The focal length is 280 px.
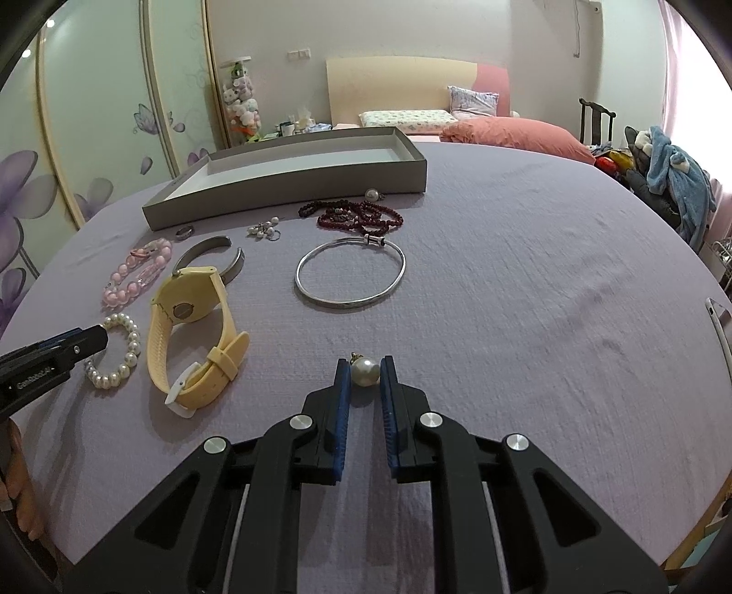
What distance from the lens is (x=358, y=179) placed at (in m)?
0.249

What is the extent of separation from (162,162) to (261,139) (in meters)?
0.918

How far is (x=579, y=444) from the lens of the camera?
0.286ft

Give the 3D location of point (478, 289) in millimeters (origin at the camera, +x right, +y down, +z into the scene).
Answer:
(69, -4, 163)

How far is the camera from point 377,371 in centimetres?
12.0

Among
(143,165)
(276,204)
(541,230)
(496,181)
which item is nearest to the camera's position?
(541,230)

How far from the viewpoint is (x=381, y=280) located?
0.174 metres

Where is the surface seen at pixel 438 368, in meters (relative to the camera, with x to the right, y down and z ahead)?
(0.034, 0.034, 0.127)

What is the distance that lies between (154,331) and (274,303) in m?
0.075

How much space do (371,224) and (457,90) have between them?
2.175 metres

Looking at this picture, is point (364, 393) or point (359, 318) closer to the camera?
point (364, 393)

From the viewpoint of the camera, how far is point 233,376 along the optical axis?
0.404 feet

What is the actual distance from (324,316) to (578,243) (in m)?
0.224

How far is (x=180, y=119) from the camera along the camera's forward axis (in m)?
1.180

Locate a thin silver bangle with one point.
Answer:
(350,274)

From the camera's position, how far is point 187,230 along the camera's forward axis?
9.86 inches

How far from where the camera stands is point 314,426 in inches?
2.83

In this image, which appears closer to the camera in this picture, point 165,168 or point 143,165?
point 143,165

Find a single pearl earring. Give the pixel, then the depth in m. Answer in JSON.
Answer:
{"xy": [365, 373], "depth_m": 0.118}

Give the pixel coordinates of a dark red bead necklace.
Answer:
(357, 220)
